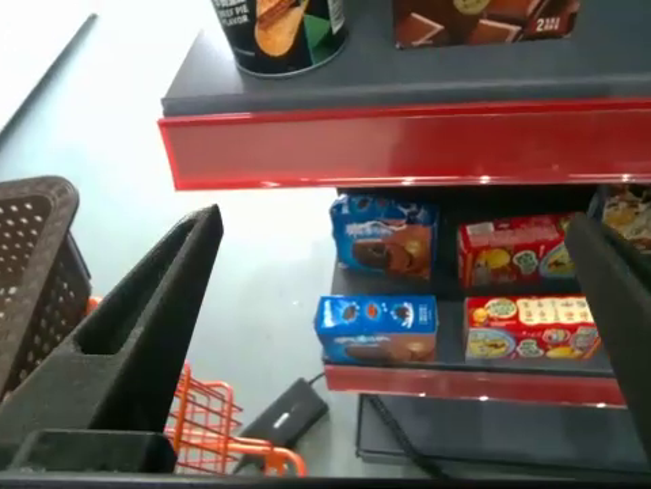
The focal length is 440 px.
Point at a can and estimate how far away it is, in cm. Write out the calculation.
Location: (284, 33)
Endpoints: (228, 38), (345, 38)
Size in the image = 345 - 228 = 117 px
Real size ≈ 6.3 cm
Distance = focal length · real size / size in the image = 440 · 6.3 / 117 = 23.7 cm
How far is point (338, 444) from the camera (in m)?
0.985
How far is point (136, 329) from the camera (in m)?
0.082
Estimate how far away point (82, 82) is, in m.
1.895
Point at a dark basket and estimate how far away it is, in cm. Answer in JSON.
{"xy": [7, 276], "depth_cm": 35.9}
